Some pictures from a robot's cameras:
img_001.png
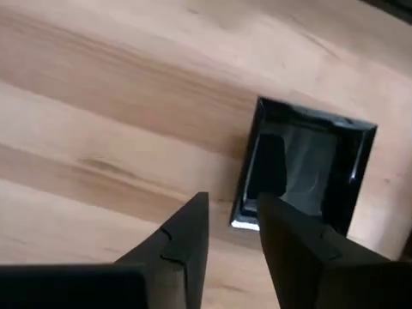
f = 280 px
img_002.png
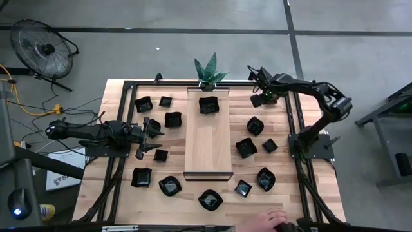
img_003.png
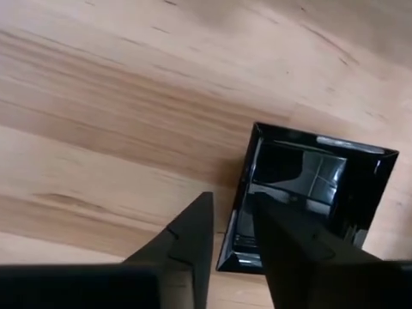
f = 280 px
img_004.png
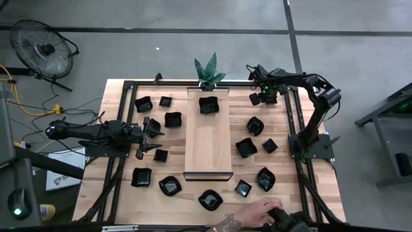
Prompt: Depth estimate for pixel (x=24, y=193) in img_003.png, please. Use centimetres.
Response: Seen from the camera, pixel (x=24, y=193) in img_003.png lies at a depth of 10.6 cm.

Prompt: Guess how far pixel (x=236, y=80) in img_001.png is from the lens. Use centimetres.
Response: From the lens, pixel (x=236, y=80) in img_001.png is about 13.6 cm away.

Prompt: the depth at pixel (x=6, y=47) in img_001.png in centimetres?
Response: The image puts pixel (x=6, y=47) in img_001.png at a depth of 12.1 cm.

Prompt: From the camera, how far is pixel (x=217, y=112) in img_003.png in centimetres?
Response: Pixel (x=217, y=112) in img_003.png appears at a camera distance of 10.8 cm.

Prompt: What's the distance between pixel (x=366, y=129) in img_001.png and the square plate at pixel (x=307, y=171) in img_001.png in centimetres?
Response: Measured in 3D, the distance from pixel (x=366, y=129) in img_001.png to the square plate at pixel (x=307, y=171) in img_001.png is 3.5 cm.

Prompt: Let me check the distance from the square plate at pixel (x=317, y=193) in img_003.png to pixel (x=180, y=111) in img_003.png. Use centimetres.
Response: Measured in 3D, the distance from the square plate at pixel (x=317, y=193) in img_003.png to pixel (x=180, y=111) in img_003.png is 6.6 cm.

